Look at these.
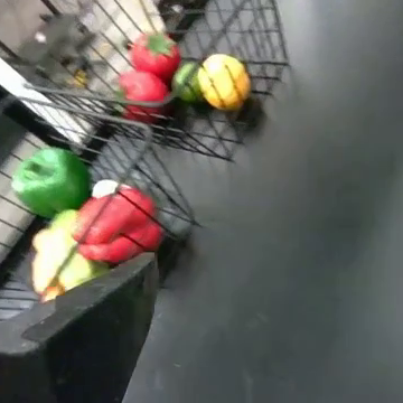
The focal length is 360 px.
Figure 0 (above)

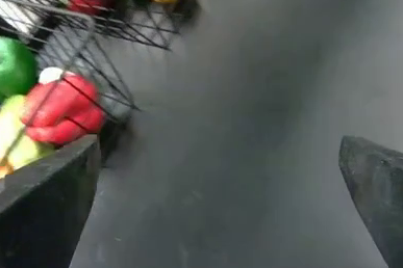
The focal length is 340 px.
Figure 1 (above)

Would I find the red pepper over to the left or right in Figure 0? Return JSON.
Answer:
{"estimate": "left"}
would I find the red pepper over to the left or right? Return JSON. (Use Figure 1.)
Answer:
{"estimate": "left"}
